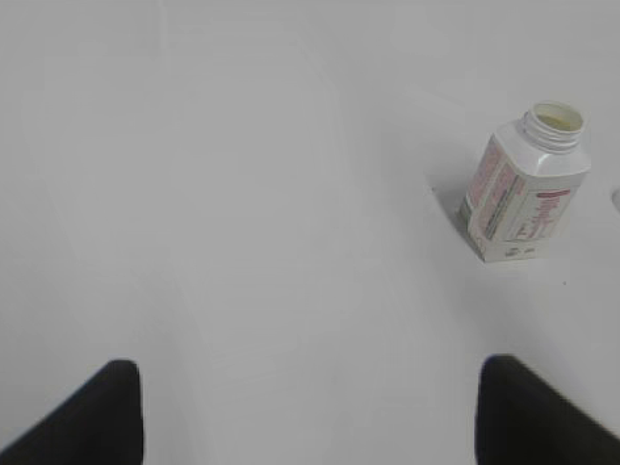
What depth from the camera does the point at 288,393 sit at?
0.334 m

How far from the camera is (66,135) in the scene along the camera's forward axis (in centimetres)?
44.8

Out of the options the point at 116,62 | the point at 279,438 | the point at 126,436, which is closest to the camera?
the point at 126,436

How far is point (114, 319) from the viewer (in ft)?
1.155

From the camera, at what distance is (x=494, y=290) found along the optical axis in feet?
1.311

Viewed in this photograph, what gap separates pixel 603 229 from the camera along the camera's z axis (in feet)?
1.470

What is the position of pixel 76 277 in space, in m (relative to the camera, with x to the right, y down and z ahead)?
(-0.133, 0.026, 0.367)

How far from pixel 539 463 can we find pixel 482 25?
60.8 centimetres

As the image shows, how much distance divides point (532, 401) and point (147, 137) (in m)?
0.404

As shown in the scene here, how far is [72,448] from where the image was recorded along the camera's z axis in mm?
83

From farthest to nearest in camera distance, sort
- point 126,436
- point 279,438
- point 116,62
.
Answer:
point 116,62 → point 279,438 → point 126,436

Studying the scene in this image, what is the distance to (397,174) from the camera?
46.4cm

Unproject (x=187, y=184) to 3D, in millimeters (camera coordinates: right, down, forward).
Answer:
(-82, -32, 430)

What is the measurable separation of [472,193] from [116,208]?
228 mm

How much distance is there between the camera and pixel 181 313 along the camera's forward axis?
36.0 centimetres

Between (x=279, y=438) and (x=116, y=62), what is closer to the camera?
(x=279, y=438)

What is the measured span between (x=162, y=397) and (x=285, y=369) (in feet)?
0.212

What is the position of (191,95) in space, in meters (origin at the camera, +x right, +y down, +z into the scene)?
(-0.092, -0.107, 0.497)

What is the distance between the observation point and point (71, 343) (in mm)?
339

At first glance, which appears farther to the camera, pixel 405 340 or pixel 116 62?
pixel 116 62

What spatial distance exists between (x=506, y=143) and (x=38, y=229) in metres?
0.282

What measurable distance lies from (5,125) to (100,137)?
0.065 metres

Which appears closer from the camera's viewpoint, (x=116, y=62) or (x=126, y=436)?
(x=126, y=436)
